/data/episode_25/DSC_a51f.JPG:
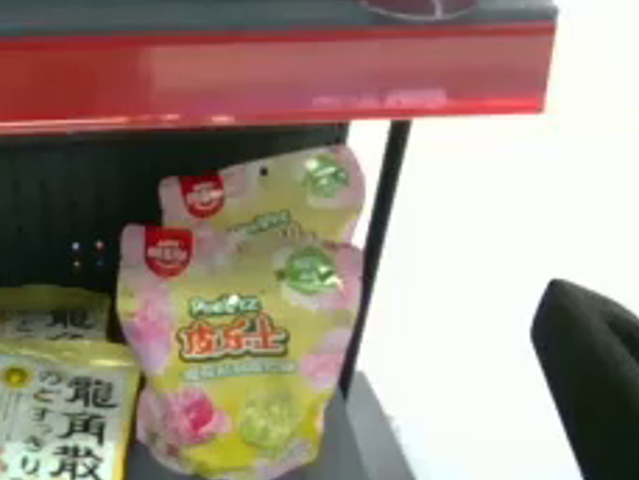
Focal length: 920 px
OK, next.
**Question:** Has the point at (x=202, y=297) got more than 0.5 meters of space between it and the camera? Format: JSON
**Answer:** {"estimate": true}

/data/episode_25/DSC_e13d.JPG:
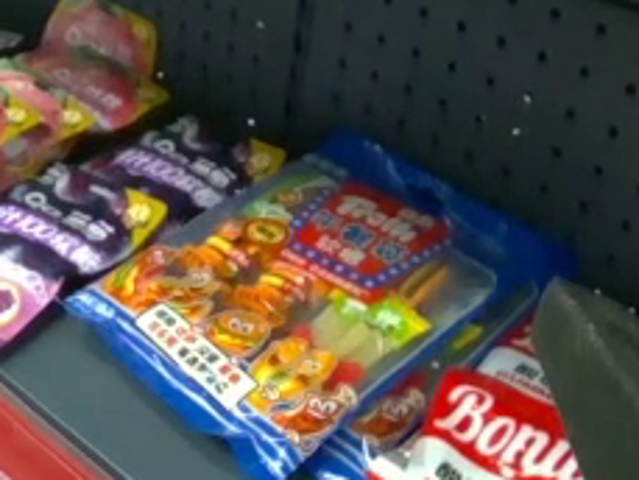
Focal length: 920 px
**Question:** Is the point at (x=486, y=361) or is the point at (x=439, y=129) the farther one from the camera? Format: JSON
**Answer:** {"estimate": "point at (x=439, y=129)"}

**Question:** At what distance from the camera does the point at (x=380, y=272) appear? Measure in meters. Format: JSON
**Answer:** {"estimate_m": 0.510}

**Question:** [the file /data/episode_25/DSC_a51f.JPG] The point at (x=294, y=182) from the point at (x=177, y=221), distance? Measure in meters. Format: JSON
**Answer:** {"estimate_m": 0.102}

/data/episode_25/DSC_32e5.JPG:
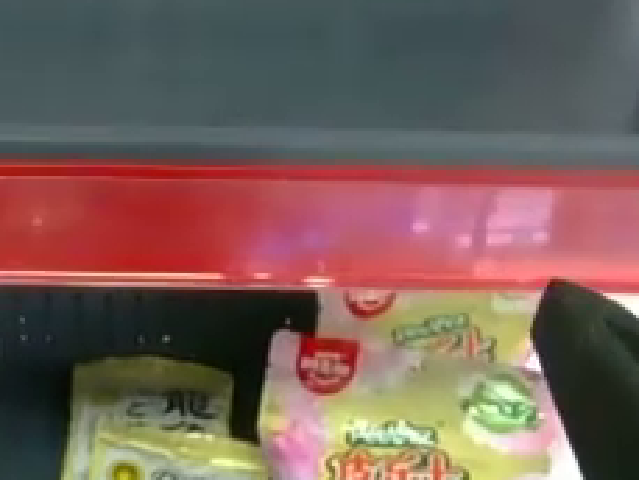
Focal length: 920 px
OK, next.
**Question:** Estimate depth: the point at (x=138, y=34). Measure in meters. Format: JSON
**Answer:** {"estimate_m": 0.344}

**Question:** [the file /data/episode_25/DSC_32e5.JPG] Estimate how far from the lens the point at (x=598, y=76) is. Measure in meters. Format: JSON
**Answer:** {"estimate_m": 0.347}

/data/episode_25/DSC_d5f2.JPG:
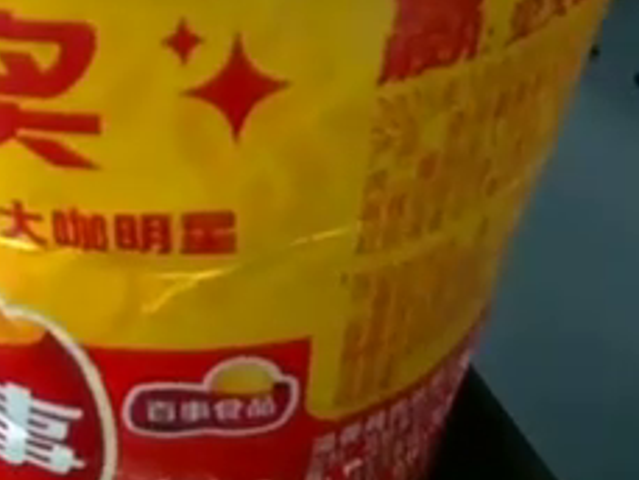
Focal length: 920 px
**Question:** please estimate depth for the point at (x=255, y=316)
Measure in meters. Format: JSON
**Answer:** {"estimate_m": 0.062}

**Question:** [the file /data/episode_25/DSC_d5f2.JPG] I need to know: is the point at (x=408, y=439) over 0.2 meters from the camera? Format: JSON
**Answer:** {"estimate": false}

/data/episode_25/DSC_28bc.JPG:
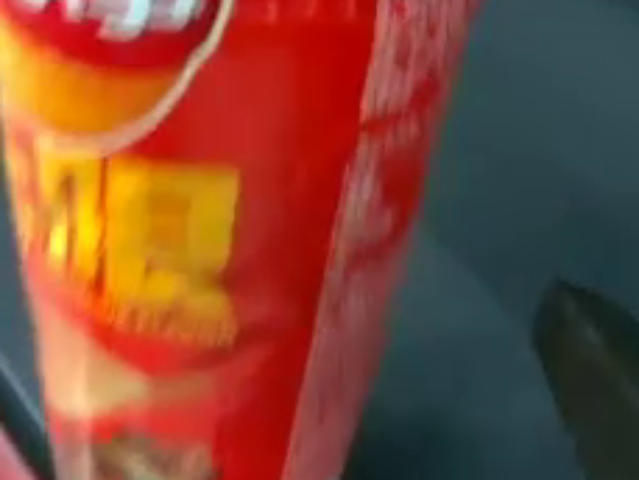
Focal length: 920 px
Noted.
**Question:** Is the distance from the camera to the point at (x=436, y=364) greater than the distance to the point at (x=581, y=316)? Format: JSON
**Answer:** {"estimate": true}

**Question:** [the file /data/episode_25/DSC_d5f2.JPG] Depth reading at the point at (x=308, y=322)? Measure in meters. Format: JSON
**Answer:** {"estimate_m": 0.063}

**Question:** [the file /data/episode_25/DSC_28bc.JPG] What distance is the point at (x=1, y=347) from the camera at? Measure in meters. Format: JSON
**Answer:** {"estimate_m": 0.241}

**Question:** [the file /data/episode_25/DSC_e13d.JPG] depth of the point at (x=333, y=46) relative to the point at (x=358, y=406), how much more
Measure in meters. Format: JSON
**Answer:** {"estimate_m": 0.170}

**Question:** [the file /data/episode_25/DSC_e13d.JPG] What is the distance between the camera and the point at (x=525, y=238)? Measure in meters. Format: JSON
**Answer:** {"estimate_m": 0.552}

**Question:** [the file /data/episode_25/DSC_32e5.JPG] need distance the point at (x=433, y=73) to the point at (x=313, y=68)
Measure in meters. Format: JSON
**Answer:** {"estimate_m": 0.040}

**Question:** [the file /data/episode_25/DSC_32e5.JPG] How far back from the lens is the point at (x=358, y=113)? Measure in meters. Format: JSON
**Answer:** {"estimate_m": 0.311}

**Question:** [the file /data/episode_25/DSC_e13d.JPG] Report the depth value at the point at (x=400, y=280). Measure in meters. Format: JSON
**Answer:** {"estimate_m": 0.507}

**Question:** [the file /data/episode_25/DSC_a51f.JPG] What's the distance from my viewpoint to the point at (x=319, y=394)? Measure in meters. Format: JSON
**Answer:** {"estimate_m": 0.705}

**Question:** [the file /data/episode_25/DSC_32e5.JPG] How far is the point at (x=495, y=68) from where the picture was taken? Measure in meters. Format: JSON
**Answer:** {"estimate_m": 0.346}

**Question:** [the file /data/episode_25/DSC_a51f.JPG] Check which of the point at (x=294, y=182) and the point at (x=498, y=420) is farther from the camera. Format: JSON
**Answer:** {"estimate": "point at (x=498, y=420)"}

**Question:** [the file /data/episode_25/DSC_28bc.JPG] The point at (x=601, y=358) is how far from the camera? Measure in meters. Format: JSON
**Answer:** {"estimate_m": 0.117}

